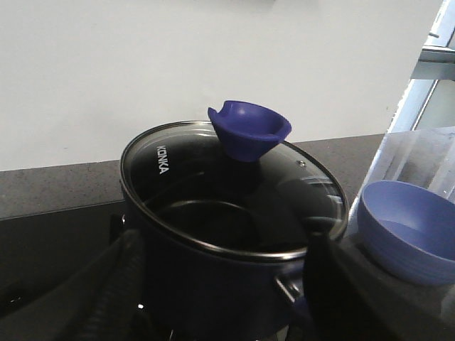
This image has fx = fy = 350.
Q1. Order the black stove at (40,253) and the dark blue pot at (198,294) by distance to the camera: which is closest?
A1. The dark blue pot.

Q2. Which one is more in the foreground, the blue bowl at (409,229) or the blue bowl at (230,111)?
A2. The blue bowl at (230,111).

